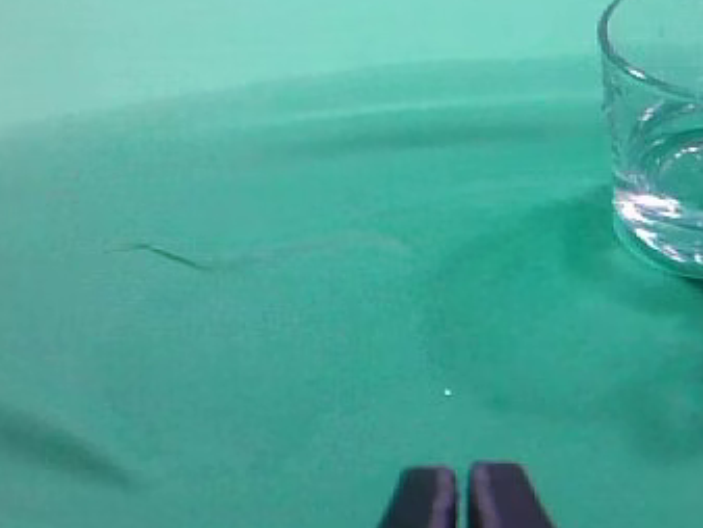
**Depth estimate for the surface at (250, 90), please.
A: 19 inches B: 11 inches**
A

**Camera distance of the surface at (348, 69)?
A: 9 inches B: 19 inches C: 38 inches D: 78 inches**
B

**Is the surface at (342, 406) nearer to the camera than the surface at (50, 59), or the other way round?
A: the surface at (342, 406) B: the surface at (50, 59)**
A

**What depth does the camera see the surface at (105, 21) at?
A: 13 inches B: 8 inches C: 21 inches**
C

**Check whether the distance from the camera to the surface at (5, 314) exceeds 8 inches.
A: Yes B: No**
A

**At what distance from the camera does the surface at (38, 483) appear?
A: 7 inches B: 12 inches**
B

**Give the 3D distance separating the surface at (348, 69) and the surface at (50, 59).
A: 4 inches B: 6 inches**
B

